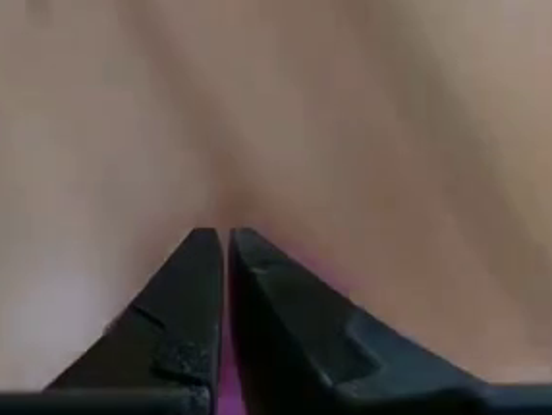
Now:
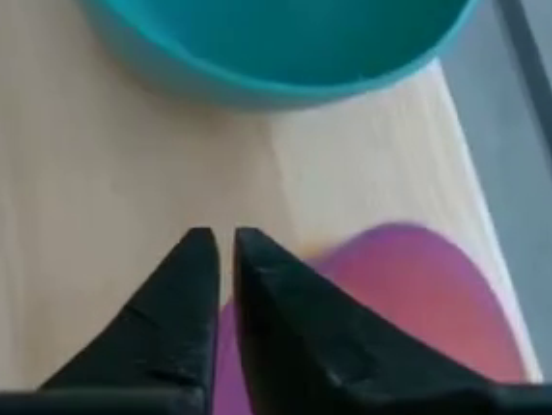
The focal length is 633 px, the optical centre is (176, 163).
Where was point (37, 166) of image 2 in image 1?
out of view
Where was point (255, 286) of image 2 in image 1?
on the gripper
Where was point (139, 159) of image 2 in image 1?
out of view
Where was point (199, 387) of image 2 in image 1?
on the gripper
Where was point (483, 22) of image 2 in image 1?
out of view
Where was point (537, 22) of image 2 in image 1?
out of view
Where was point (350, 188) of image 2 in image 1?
out of view
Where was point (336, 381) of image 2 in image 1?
on the gripper
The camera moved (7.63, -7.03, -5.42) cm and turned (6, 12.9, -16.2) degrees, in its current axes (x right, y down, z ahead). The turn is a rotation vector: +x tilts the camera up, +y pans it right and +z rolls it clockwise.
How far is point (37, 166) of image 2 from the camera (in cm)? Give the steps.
Match in image 1: out of view, so can't triangulate
Depth by eye ≈ 21.9 cm
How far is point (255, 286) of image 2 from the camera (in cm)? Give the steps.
Match in image 1: it moves with the camera, so can't triangulate
Depth by eye ≈ 8.6 cm
